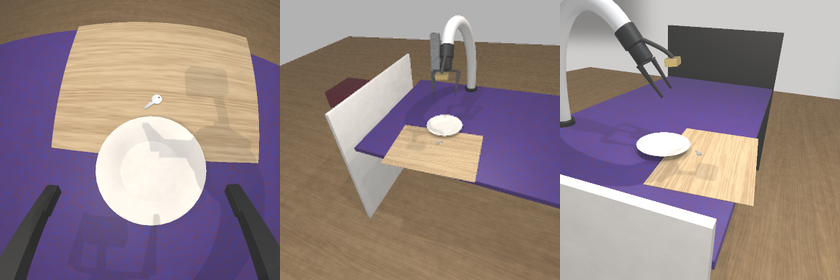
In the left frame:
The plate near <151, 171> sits 30.1 cm from the camera.
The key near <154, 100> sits 31.2 cm from the camera.
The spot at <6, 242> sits 32.4 cm from the camera.
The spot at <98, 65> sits 33.2 cm from the camera.
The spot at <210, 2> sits 112.3 cm from the camera.
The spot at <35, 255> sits 31.3 cm from the camera.
